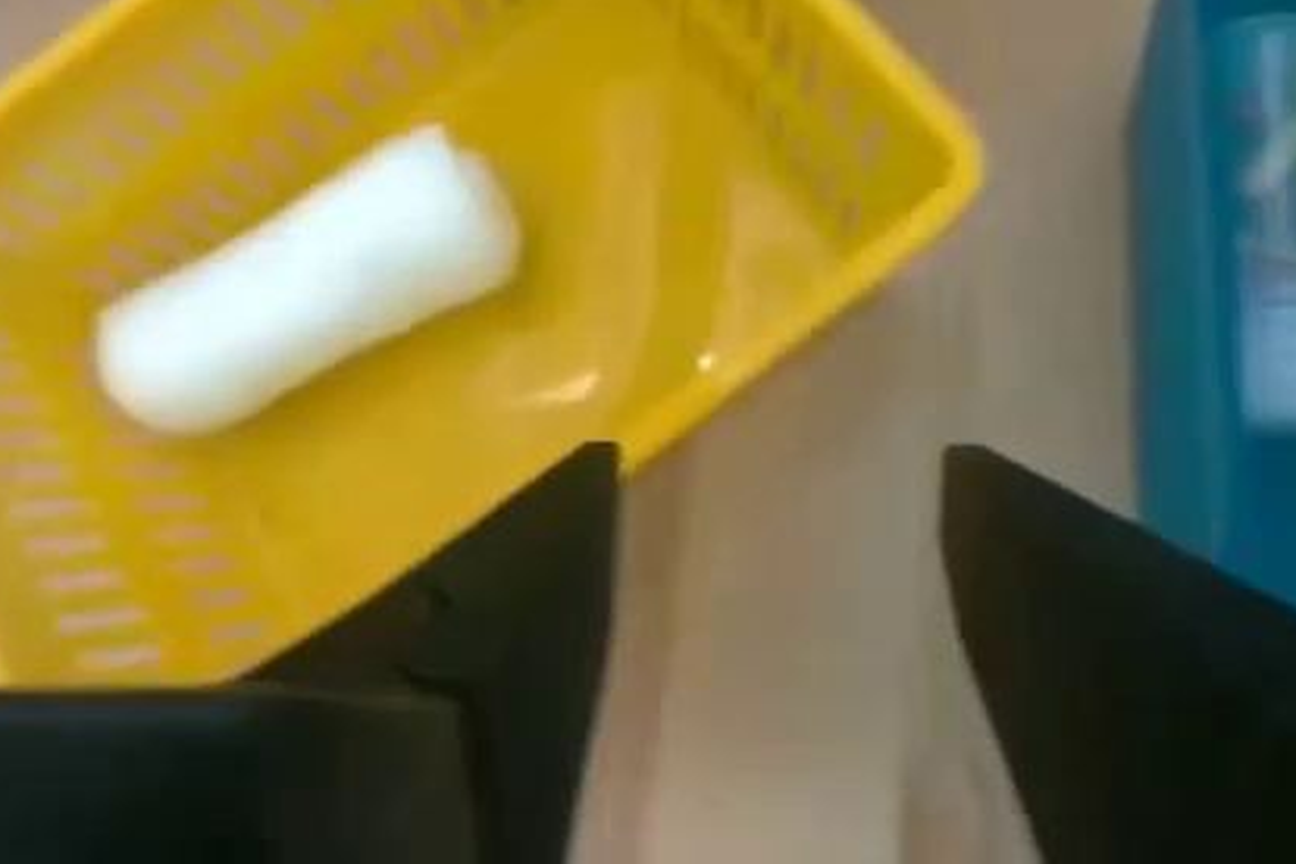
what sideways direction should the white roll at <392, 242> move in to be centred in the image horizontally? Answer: Right
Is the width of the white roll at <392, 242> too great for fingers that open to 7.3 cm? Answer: No
